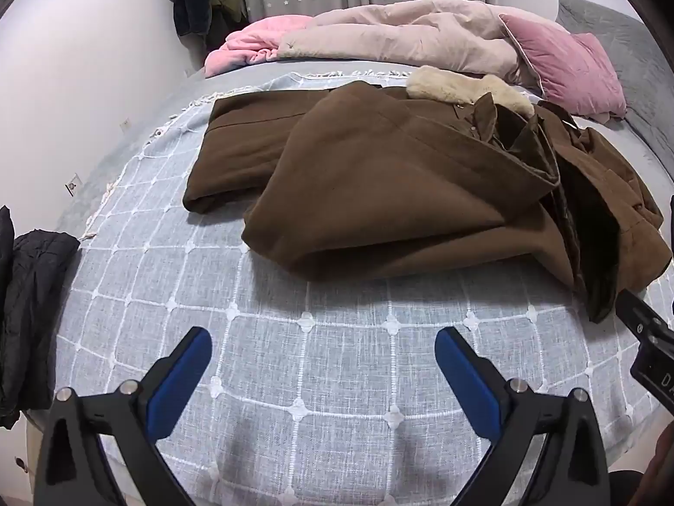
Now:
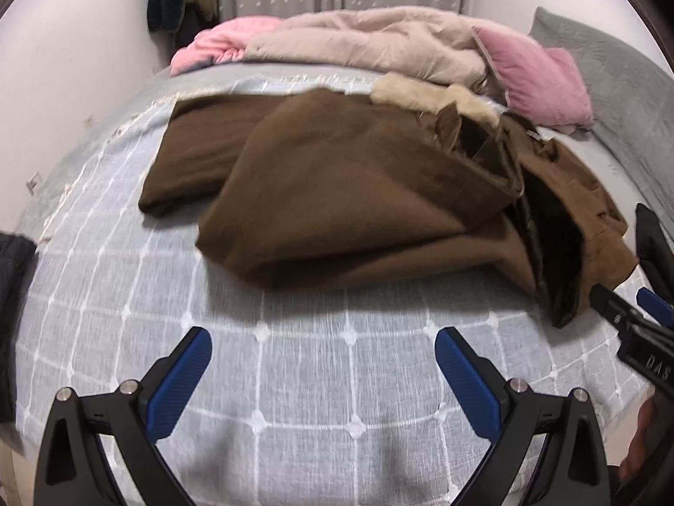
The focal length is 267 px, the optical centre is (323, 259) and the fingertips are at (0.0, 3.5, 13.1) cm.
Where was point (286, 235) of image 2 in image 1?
[329, 227]
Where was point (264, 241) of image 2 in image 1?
[308, 233]
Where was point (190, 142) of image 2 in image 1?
[231, 140]
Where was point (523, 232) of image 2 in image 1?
[560, 223]
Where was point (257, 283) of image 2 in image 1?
[302, 274]
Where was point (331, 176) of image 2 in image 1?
[372, 170]
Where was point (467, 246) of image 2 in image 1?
[506, 237]
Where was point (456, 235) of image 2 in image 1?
[494, 226]
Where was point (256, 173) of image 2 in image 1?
[298, 168]
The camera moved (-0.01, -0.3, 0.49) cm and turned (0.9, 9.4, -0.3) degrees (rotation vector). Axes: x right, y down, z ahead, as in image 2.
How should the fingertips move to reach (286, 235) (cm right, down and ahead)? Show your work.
Same point in image 1: (329, 227)
Lens distortion: small
Corrected for the turn = (329, 227) rotated by (-0.9, -9.4, 0.3) degrees = (285, 231)
Shift in y = 231 - 235 = -4 px, too small to triangulate
Depth ≈ 17.3 cm
Right of the camera = (x - centre x) * depth / focal length = (286 - 323) * 17.3 / 267 = -2.4 cm
Down from the camera = (y - centre y) * depth / focal length = (235 - 259) * 17.3 / 267 = -1.6 cm
From the fingertips = (right, down, depth) - fingertips = (-2.4, -1.6, 17.3) - (0.0, 3.5, 13.1) = (-2.4, -5.1, 4.2) cm
Between the fingers? no
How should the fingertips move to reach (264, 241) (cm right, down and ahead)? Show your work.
Same point in image 1: (308, 233)
Lens distortion: small
Corrected for the turn = (308, 233) rotated by (-0.9, -9.4, 0.3) degrees = (263, 236)
Shift in y = 236 - 241 = -5 px, too small to triangulate
Depth ≈ 17.4 cm
Right of the camera = (x - centre x) * depth / focal length = (264 - 323) * 17.4 / 267 = -3.8 cm
Down from the camera = (y - centre y) * depth / focal length = (241 - 259) * 17.4 / 267 = -1.2 cm
From the fingertips = (right, down, depth) - fingertips = (-3.8, -1.2, 17.4) - (0.0, 3.5, 13.1) = (-3.8, -4.7, 4.3) cm
Between the fingers? no
